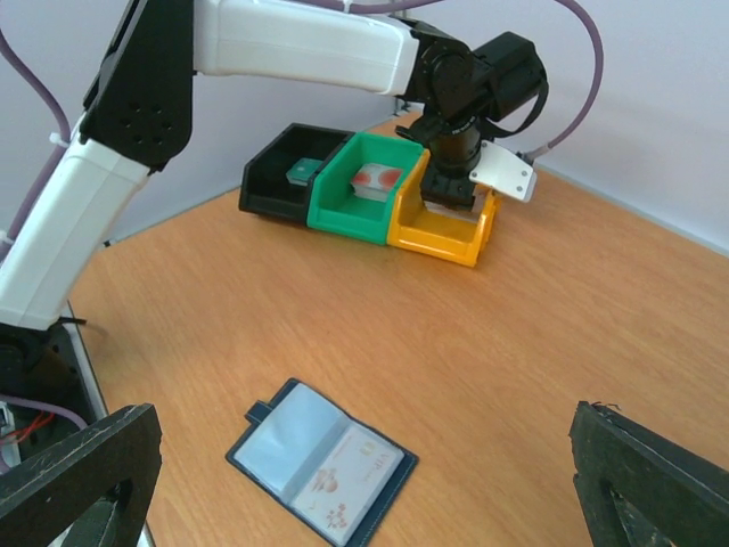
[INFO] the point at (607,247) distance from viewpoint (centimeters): 59.0
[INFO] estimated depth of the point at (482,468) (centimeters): 40.5
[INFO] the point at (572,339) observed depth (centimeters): 49.5
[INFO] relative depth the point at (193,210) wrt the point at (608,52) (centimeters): 14.6
